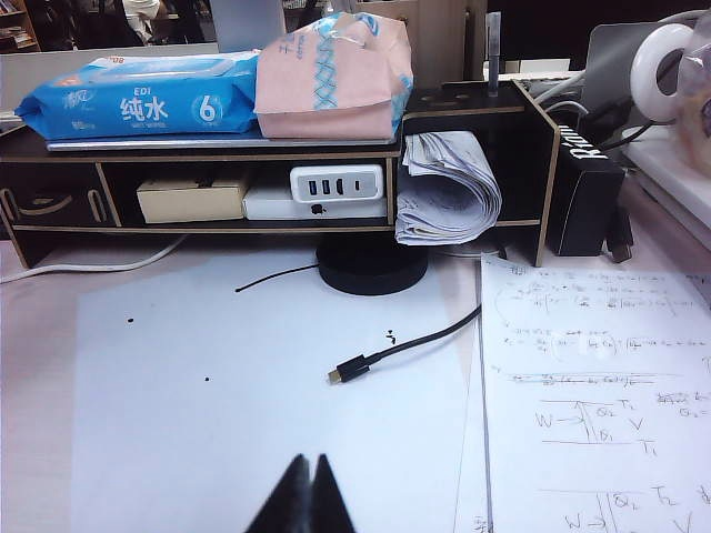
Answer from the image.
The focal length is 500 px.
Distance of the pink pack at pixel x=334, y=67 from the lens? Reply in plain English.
In this image, the depth of the pink pack at pixel x=334, y=67 is roughly 38.5 cm.
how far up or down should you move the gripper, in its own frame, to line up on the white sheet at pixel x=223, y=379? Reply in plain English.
The gripper's vertical error to the white sheet at pixel x=223, y=379, expressed in its own frame, is 16.0 cm down.
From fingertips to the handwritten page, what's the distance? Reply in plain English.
The handwritten page lies roughly 27.4 cm from the fingertips.
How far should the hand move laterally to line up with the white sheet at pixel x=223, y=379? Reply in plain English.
Measured left/right from the fingertips, the white sheet sits 8.7 cm left.
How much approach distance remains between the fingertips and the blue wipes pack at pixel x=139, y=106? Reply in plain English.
The remaining forward travel before the fingers are even with the blue wipes pack at pixel x=139, y=106 is 34.6 cm.
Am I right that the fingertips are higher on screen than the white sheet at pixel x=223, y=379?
No.
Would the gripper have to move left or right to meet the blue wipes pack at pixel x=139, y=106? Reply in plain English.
The blue wipes pack at pixel x=139, y=106 lies to the gripper's left.
